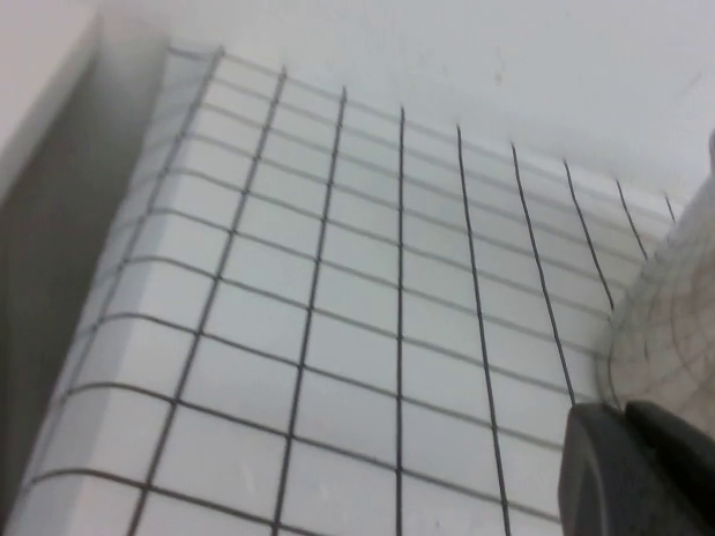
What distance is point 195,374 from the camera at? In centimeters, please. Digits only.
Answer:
30.4
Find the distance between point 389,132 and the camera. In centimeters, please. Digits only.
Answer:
53.3
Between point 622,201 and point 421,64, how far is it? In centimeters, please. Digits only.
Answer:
20.4
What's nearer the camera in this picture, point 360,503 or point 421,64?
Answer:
point 360,503
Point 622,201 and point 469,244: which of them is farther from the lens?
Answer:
point 622,201
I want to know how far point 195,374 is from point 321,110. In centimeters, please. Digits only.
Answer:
27.7
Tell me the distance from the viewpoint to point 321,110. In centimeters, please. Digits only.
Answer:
52.2
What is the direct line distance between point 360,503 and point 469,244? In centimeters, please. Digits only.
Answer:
21.8
